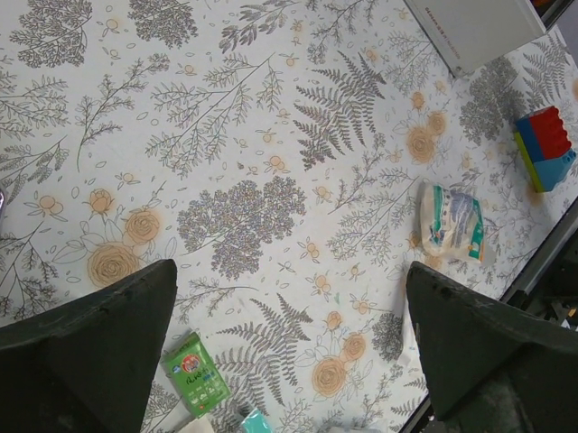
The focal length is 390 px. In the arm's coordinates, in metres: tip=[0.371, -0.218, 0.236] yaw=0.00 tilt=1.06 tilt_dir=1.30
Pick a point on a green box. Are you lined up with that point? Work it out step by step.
Green box: pixel (197, 378)
Spot straight below the gripper: (187, 269)
Offset right in the picture ≈ 0.008 m
Offset up in the picture ≈ -0.093 m
Picture right, in the arm's axes = (cos(yaw), sin(yaw)) = (cos(0.00), sin(0.00)) = (1.000, 0.000)
Picture up, in the arm's axes = (-sin(yaw), cos(yaw)) = (0.000, 1.000)
Move = offset right × picture right + offset up × picture up = 0.008 × (1.000, 0.000) + (-0.093) × (0.000, 1.000) = (0.008, -0.093) m
Goal = tip + move = (0.371, -0.218) + (0.008, -0.093) = (0.379, -0.311) m
Distance to move = √(0.008² + (-0.093)²) = 0.093 m
Lined up (within 0.02 m)? 0.093 ≥ 0.02, so no
